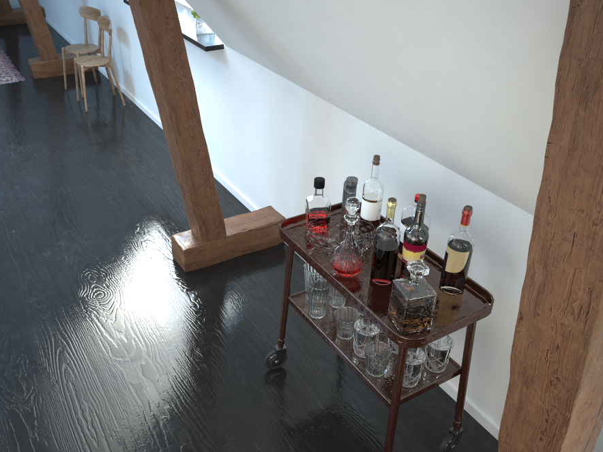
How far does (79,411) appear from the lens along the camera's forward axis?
94.1 inches

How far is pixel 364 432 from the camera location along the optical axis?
236 cm

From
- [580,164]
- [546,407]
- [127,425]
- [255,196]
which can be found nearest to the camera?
[580,164]

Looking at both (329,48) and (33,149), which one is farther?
(33,149)

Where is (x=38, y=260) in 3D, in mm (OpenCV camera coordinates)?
(-1425, 188, 3245)

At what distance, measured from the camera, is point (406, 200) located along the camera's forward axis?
8.05 feet

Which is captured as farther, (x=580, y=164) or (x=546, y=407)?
(x=546, y=407)

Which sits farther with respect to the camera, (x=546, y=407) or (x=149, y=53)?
(x=149, y=53)

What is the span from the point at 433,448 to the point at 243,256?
1489 mm

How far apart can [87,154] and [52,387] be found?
230 centimetres

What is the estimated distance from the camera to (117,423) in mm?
2346

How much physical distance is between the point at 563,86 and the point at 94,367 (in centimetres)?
228

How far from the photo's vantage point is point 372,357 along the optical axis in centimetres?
209

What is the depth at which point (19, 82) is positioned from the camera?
222 inches

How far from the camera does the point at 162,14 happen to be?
2.50 metres

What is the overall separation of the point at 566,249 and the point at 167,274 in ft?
8.10

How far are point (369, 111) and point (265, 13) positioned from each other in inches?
21.2

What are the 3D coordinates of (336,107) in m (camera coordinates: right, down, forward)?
(0.16, -0.53, 2.70)

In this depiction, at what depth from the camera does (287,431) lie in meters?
2.34

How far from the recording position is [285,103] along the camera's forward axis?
3.07 m

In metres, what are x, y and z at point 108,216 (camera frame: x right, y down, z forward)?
(-1.17, -0.06, 3.66)

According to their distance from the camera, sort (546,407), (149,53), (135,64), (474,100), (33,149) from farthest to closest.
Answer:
(135,64), (33,149), (149,53), (474,100), (546,407)

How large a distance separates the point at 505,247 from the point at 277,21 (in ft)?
3.76
